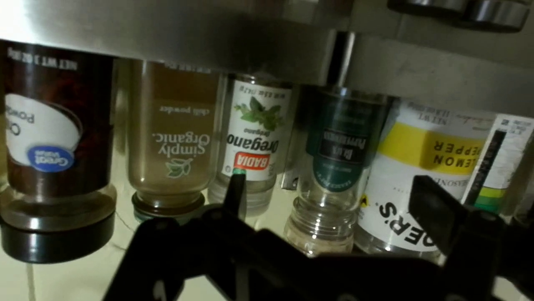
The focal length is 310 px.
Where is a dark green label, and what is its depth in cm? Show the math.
Location: (343, 133)
Edges: (330, 190), (351, 100)
Size in the image = √((351 - 330)² + (190 - 100)²) = 92 px
Actual size ≈ 5.6 cm
Depth = focal length × actual size / size in the image = 310 × 5.6 / 92 = 18.9 cm
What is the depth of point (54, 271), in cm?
24.4
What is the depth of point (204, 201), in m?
0.201
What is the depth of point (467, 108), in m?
0.157
